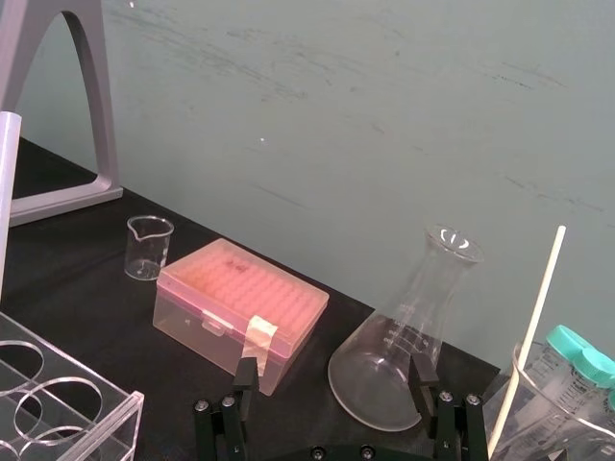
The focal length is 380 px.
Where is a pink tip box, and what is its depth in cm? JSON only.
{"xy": [218, 293], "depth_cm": 28.6}
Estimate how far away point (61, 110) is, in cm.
81.2
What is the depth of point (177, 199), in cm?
78.9
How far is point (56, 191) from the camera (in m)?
0.398
